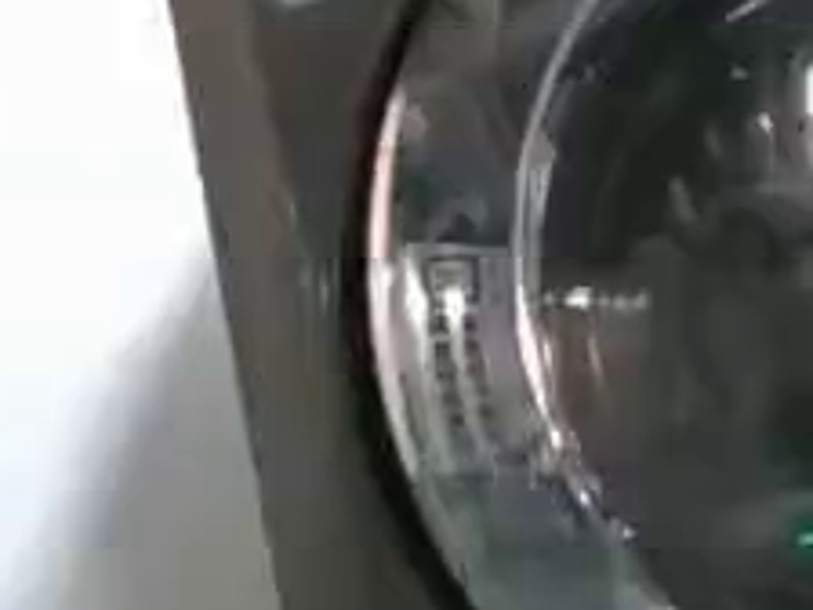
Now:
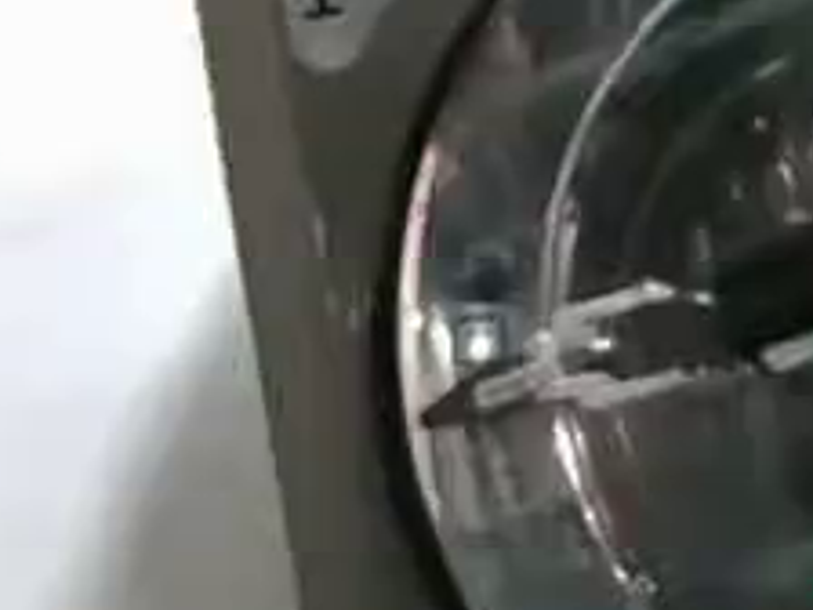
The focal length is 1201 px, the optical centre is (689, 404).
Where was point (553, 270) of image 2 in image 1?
[525, 223]
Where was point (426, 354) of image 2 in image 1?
[398, 310]
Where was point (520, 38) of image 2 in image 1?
out of view
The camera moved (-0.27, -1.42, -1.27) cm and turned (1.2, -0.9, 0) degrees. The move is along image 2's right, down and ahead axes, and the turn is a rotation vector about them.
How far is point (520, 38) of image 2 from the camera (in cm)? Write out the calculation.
Match in image 1: out of view, so can't triangulate
Estimated depth ≈ 63.1 cm
